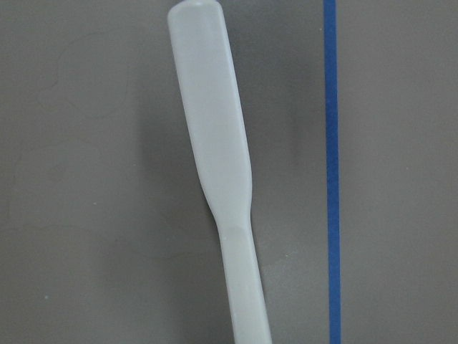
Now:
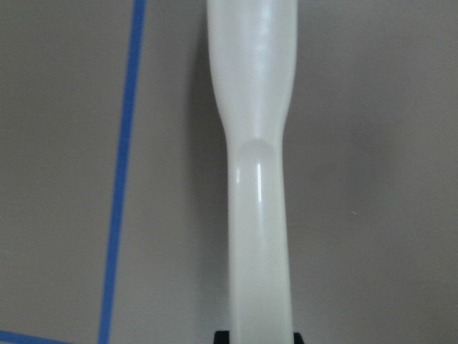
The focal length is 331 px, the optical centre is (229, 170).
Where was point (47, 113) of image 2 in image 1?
out of view
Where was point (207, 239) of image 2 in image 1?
out of view
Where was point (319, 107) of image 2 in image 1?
[45, 114]
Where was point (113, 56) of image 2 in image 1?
out of view
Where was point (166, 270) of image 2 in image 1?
out of view
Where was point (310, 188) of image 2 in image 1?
[58, 191]
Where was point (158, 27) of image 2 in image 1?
out of view
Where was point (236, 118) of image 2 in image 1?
moved
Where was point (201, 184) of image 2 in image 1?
out of view
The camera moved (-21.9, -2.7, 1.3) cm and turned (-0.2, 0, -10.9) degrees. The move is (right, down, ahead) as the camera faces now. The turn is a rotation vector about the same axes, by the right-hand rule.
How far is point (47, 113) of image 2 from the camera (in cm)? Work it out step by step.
Match in image 1: out of view, so can't triangulate
Estimated depth ≈ 28.1 cm
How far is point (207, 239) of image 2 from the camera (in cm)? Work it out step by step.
Match in image 1: out of view, so can't triangulate
Estimated depth ≈ 28.5 cm
